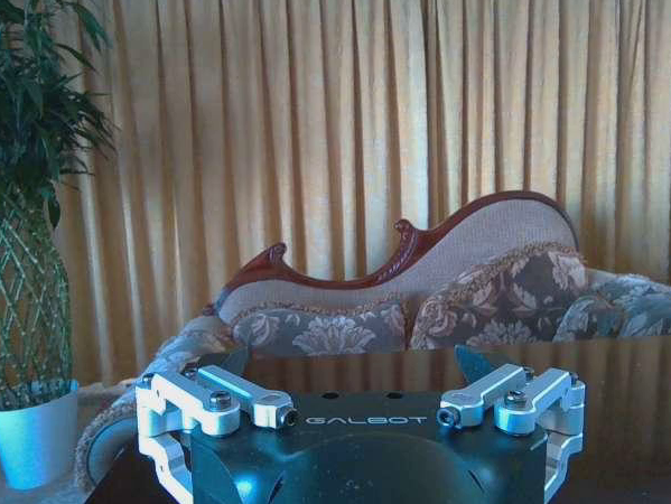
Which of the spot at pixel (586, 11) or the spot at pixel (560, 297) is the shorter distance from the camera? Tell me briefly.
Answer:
Going with the spot at pixel (560, 297).
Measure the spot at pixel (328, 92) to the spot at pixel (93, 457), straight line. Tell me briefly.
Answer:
Straight line: 1.99 m.
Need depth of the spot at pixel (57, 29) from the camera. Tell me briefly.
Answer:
The spot at pixel (57, 29) sits about 2.24 m away.
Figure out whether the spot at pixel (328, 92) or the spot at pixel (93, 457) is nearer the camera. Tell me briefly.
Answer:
That's the spot at pixel (93, 457).
